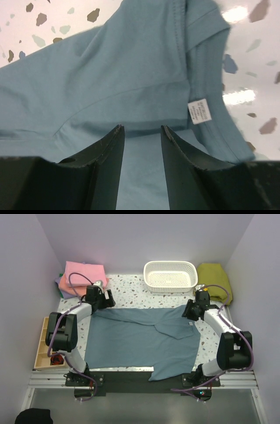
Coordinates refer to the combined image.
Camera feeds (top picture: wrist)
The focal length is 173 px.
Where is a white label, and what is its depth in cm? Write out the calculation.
Pixel: (199, 111)
Edges: (196, 100), (202, 122)
Apparent size = sqrt((202 - 196)**2 + (122 - 100)**2) = 23 px
Real size ~ 2.6 cm
Depth = focal length * real size / apparent size = 173 * 2.6 / 23 = 19.6 cm
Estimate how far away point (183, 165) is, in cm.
6.8
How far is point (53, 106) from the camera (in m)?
0.26
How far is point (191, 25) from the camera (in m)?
0.18
